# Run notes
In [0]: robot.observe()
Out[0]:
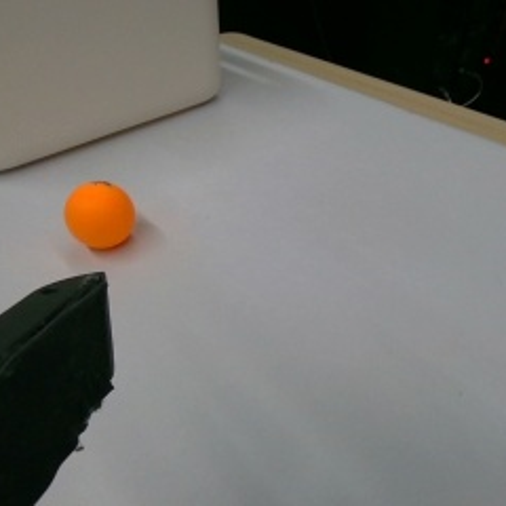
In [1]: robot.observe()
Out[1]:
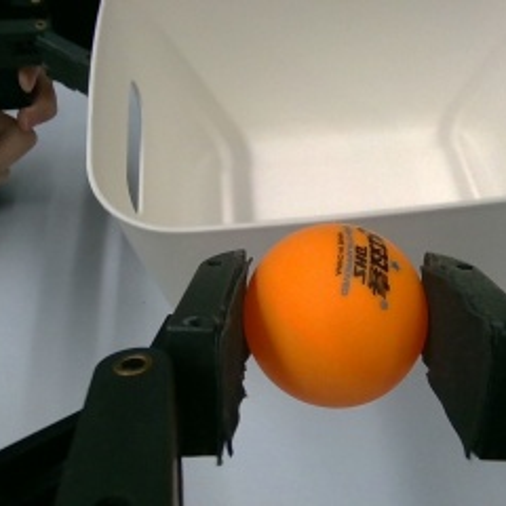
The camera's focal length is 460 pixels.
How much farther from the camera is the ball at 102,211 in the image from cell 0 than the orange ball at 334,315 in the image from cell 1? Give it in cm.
18.9 cm
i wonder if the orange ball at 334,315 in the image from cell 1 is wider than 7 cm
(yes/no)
no
